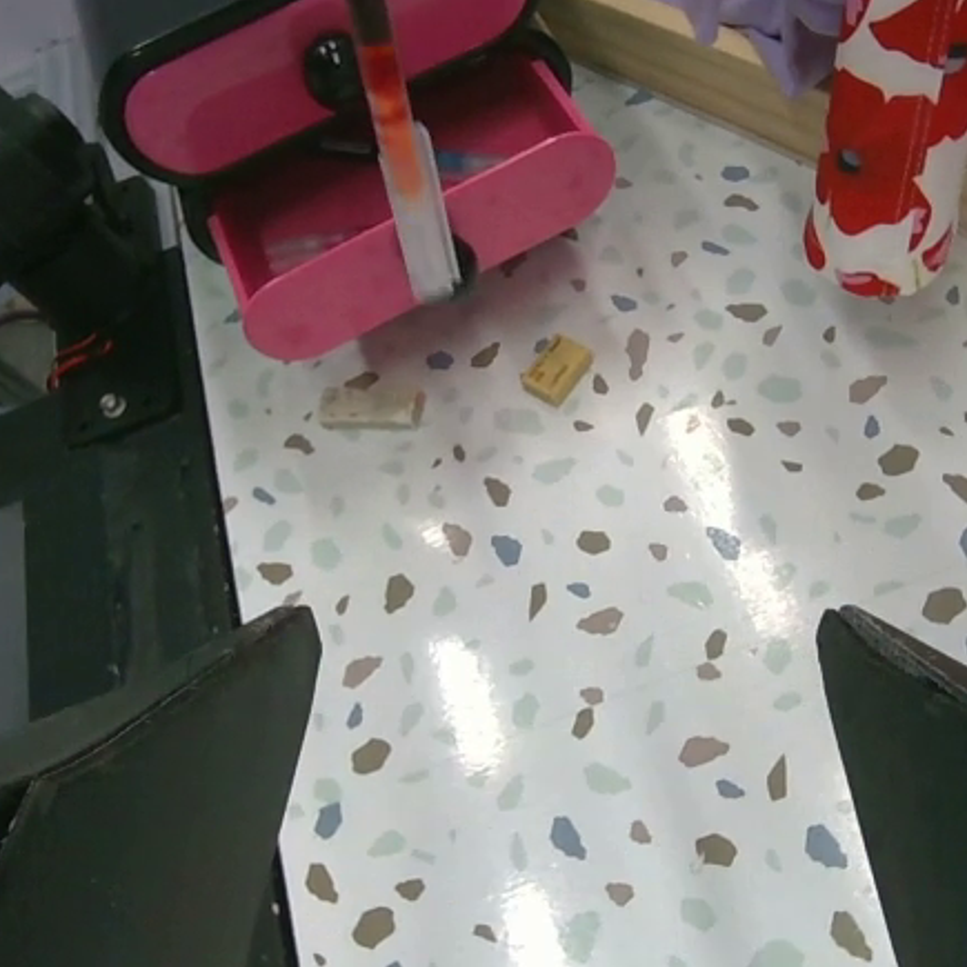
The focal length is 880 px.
In this photo, which edge of the yellow eraser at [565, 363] faces toward the block at [347, 407]: right or left?
Left
Would telling the robot to swing its gripper rightward in the camera frame send it toward it or away from it, with respect to the block at [347, 407]?
Away from it
After the wrist spins the camera 180 degrees about its viewing axis, where does the pink case at [210, 107] appear, left or right?
Right
